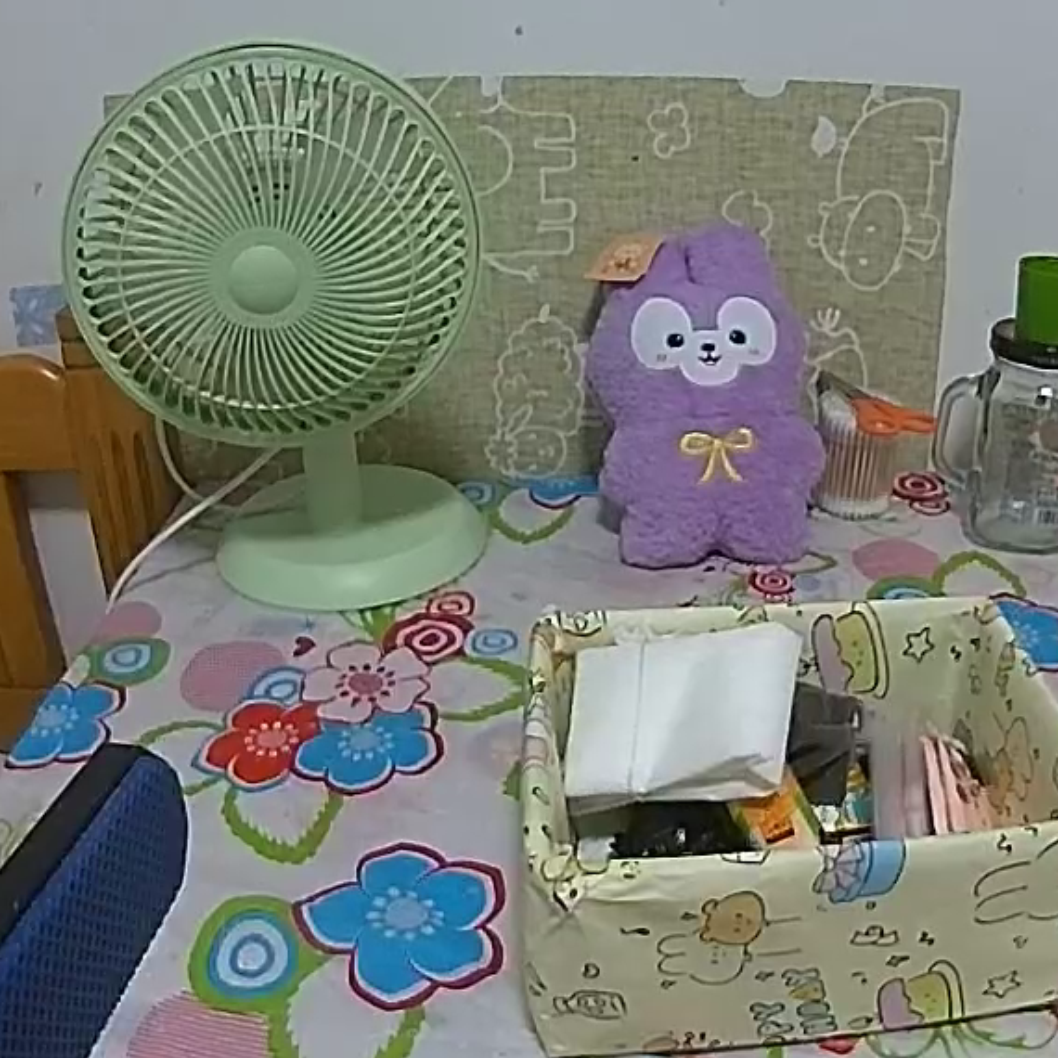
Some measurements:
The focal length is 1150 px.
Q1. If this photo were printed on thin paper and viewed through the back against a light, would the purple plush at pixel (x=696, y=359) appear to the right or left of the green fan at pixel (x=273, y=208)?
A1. Left.

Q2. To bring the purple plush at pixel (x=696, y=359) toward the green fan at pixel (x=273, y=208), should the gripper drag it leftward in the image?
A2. Yes.

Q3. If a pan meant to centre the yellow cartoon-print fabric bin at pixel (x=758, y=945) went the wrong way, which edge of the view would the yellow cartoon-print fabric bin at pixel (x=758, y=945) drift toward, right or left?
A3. Right.

